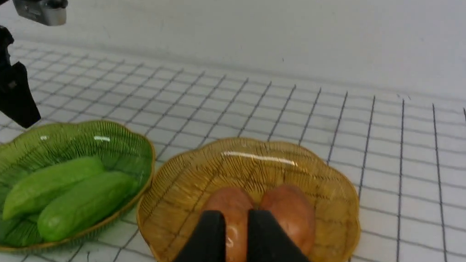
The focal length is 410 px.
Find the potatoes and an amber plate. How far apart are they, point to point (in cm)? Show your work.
Potatoes: pixel (291, 213), depth ≈ 41.7 cm
Amber plate: pixel (259, 158), depth ≈ 55.4 cm
Gap in the image plane ≈ 5.1 cm
Depth gap = 55.4 - 41.7 = 13.7 cm
Total distance = √(gap in the image plane² + depth gap²) = √(5.1² + 13.7²) = 14.6 cm
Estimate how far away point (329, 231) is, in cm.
46.8
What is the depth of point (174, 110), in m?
0.727
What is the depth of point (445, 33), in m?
0.672
